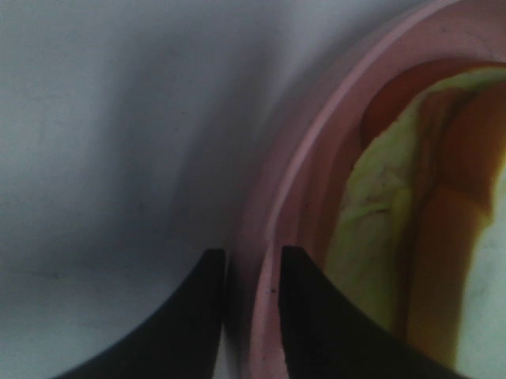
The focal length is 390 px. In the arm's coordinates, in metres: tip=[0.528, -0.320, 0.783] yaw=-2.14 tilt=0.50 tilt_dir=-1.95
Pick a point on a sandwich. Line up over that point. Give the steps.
Sandwich: pixel (379, 206)
Going straight down, the gripper lands at: (221, 247)
Error right in the picture ≈ 0.048 m
Error up in the picture ≈ 0.016 m
Picture right, in the arm's axes = (cos(yaw), sin(yaw)) = (cos(-2.14), sin(-2.14)) = (-0.539, -0.842)
Picture up, in the arm's axes = (-sin(yaw), cos(yaw)) = (0.842, -0.539)
Move = error right × picture right + error up × picture up = 0.048 × (-0.539, -0.842) + 0.016 × (0.842, -0.539) = (-0.012, -0.049) m
Goal = tip + move = (0.528, -0.320) + (-0.012, -0.049) = (0.516, -0.369) m
Distance to move = √((-0.012)² + (-0.049)²) = 0.050 m
Lined up already (within 0.02 m)? 0.050 ≥ 0.02, so no
